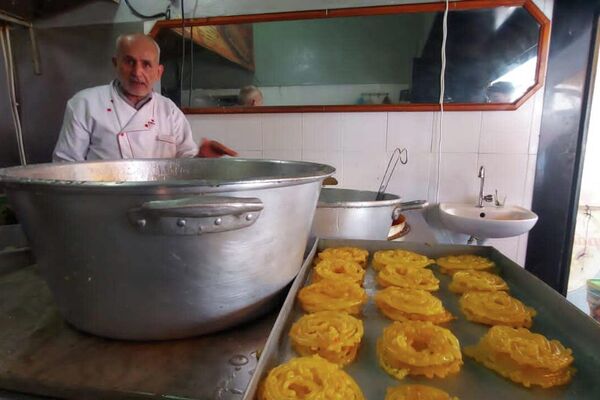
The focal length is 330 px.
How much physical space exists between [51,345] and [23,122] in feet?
8.66

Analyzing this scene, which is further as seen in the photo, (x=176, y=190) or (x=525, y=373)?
(x=525, y=373)

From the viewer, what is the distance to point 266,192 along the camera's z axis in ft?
1.44

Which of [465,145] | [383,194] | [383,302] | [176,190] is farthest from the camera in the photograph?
[465,145]

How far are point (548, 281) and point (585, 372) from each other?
1.85 metres

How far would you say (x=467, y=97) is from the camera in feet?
5.96

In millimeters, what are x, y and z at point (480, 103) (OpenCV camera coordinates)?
(983, -526, 1810)

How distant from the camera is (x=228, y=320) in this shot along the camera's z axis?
0.50m

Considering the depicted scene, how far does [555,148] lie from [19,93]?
347cm

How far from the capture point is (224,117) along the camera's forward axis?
83.8 inches

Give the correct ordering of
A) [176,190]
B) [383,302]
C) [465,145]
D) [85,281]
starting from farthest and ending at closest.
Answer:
[465,145] > [383,302] > [85,281] > [176,190]

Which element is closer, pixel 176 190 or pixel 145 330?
pixel 176 190

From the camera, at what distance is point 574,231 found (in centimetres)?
188

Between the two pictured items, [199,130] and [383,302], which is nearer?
[383,302]

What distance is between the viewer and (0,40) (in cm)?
229

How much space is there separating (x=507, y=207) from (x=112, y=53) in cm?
266

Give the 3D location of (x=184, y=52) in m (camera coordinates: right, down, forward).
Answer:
(-0.74, -0.94, 2.12)

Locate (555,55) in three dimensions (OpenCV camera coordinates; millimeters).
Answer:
(1350, -764, 1755)

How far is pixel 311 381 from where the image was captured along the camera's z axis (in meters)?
0.39

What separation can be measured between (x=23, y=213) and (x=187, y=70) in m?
1.94

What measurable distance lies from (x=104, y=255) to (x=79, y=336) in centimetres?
18

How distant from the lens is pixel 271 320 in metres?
0.56

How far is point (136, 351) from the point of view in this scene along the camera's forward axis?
1.53ft
